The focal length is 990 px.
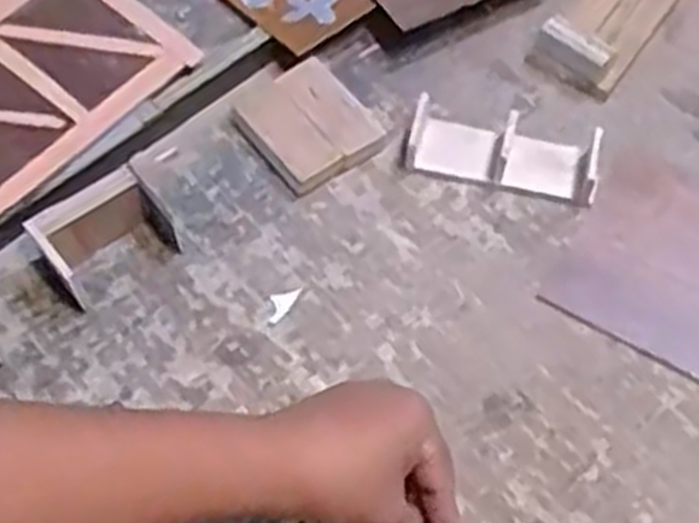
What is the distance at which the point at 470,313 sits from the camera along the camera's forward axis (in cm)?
58.4

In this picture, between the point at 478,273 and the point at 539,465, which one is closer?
the point at 539,465

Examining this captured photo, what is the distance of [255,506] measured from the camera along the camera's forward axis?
425mm

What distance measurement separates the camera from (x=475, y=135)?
641 millimetres

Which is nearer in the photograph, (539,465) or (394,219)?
(539,465)

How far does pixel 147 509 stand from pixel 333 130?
0.293 meters

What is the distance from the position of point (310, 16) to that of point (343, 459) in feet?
1.118

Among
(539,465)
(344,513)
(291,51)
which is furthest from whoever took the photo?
(291,51)

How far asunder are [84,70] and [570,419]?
1.205 feet

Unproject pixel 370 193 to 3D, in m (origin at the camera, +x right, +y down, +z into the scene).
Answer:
(0.013, -0.043, 0.625)

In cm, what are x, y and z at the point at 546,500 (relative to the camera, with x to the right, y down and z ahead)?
(10.6, 12.9, 52.9)

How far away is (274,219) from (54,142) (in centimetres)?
13.9

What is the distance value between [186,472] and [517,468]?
0.703 feet

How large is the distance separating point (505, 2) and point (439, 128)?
115 mm

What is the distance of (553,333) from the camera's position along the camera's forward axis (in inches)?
22.67

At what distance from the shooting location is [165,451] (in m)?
0.391

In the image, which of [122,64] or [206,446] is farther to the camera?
[122,64]

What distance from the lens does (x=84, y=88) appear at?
627 mm

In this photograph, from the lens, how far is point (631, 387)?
55.9 cm

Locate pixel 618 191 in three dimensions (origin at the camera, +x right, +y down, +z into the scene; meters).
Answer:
(0.171, -0.045, 0.619)

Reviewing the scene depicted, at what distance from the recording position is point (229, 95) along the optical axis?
2.156 feet

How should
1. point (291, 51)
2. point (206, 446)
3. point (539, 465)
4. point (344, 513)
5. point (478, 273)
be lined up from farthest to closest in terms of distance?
point (291, 51)
point (478, 273)
point (539, 465)
point (344, 513)
point (206, 446)

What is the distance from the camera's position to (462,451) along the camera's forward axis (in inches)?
21.35
